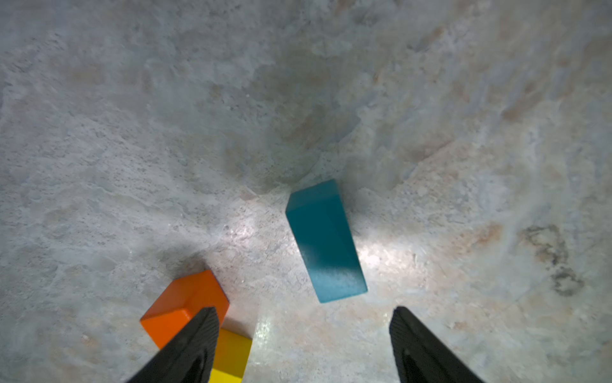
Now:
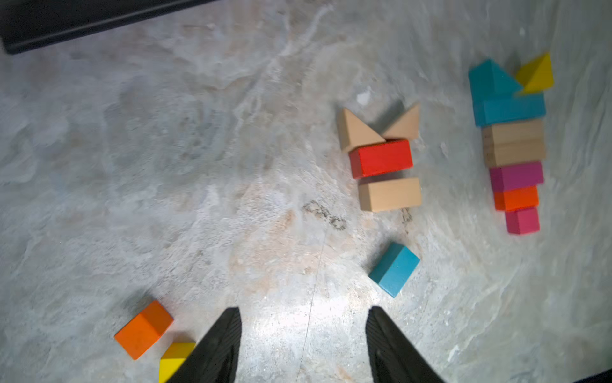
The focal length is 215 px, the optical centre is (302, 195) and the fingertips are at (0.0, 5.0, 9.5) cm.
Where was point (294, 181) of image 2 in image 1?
[547, 171]
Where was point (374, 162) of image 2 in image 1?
out of view
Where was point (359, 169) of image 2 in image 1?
out of view
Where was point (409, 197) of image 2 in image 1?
out of view
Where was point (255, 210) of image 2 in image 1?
[433, 199]
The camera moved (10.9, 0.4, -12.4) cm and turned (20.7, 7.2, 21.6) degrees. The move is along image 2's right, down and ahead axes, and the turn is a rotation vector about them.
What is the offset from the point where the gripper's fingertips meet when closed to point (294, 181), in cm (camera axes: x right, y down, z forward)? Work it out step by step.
In image 1: (547, 171)
Lens distortion: small
With the camera's turn undone = (547, 171) rotated by (-20.7, -7.2, -21.6) degrees = (477, 174)
Disparity in x = 477 − 294 = 183 px
Pixels from centre = 477 − 302 = 175 px
Depth = (focal length × move right − pixels from centre × move ahead) ÷ disparity = (215 × 10.9 − 175 × (-12.4)) ÷ 183 = (2343.5 − (-2170)) ÷ 183 = 4513.5 ÷ 183 = 24.7 cm
Right of the camera = (x − centre x) × depth ÷ focal length = (294 − 302) × 24.7 ÷ 215 = -0.9 cm
Down from the camera = (y − centre y) × depth ÷ focal length = (181 − 195) × 24.7 ÷ 215 = -1.6 cm
Offset = (right, down, depth) − fingertips = (-0.9, -1.6, 24.7) − (0.0, 5.0, 9.5) = (-0.9, -6.6, 15.2) cm
Would closing now pinch that exact spot? no
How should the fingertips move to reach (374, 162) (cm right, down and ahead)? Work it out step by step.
In image 1: out of view, so can't triangulate
Depth by eye ≈ 22.9 cm
Right of the camera ≈ 7.7 cm
Down from the camera ≈ -3.3 cm
Offset = (right, down, depth) − fingertips = (7.7, -3.3, 22.9) − (0.0, 5.0, 9.5) = (7.7, -8.3, 13.4) cm
Would closing now pinch that exact spot? no
